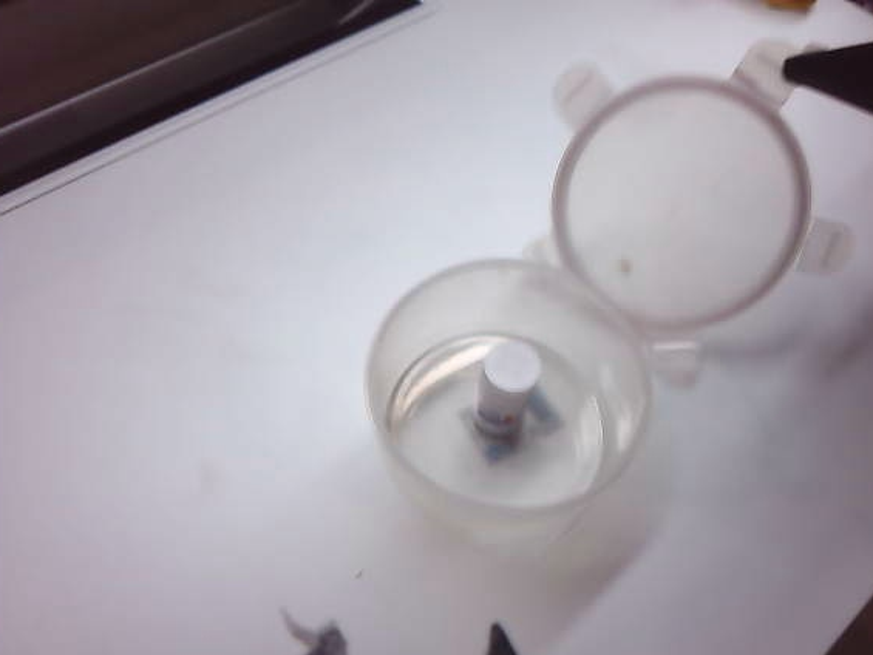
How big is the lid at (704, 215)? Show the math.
Actual size ≈ 14.2 cm
Edges: (586, 122), (779, 274)
Apparent size = √((779 − 586)² + (274 − 122)²) = 246 px
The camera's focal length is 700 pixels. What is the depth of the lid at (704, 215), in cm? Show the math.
Distance from the camera = focal length × actual size ÷ apparent size = 700 × 14.2 ÷ 246 = 40.4 cm
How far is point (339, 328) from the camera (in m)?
0.456
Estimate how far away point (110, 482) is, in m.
0.397
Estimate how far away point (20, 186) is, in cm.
47.9
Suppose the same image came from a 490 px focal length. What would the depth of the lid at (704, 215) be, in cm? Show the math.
Distance from the camera = focal length × actual size ÷ apparent size = 490 × 14.2 ÷ 246 = 28.3 cm
